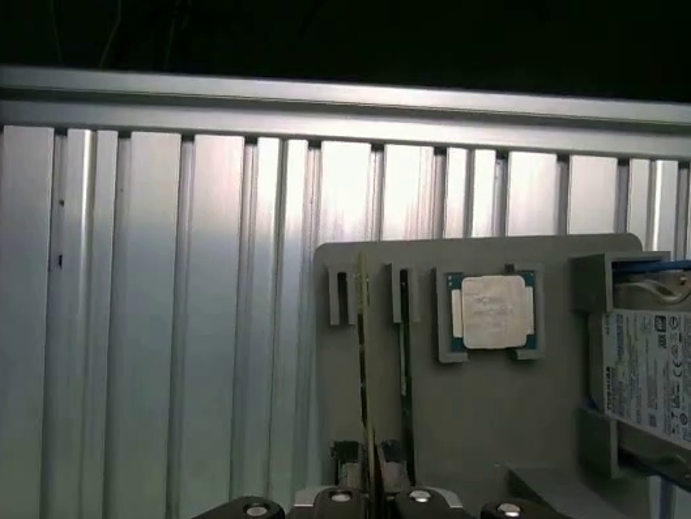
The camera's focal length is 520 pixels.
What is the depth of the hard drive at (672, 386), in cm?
24.6
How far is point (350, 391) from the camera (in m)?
0.316
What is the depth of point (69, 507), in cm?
31.7
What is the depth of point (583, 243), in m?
0.321
